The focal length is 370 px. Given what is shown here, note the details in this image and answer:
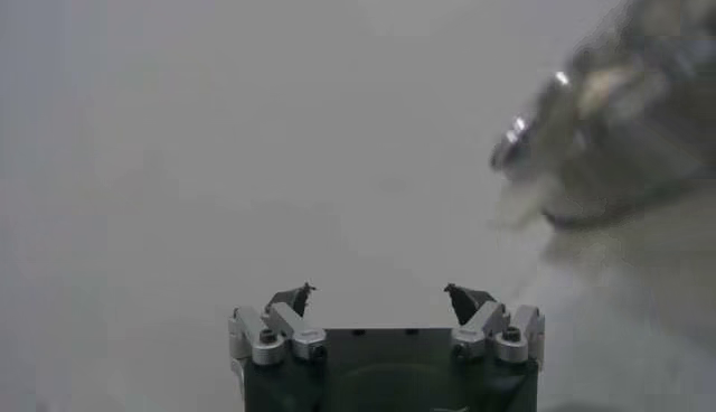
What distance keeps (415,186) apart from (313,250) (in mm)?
190

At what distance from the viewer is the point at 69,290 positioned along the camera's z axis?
0.590 meters

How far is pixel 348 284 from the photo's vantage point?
1.874 feet

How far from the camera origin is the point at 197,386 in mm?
571

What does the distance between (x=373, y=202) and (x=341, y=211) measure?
5.2 centimetres

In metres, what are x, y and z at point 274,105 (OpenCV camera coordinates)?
(-0.136, -0.162, 0.586)

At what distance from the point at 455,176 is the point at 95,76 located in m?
0.594

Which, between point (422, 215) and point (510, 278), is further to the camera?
point (422, 215)

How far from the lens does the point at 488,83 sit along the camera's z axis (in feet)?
1.861

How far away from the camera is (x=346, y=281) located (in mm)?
574

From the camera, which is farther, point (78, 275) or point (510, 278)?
point (78, 275)

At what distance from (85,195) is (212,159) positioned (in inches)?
8.83

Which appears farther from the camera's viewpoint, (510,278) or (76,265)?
(76,265)

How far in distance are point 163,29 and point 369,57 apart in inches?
13.08

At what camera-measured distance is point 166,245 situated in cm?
59.3

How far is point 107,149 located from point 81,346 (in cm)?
32.3

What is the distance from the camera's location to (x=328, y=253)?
58.5 centimetres

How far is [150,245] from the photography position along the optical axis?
0.594 m

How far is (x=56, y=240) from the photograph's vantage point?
601 millimetres

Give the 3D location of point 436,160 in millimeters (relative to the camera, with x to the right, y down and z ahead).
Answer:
(120, -73, 576)

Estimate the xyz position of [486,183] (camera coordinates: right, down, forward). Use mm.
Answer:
(192, -37, 558)
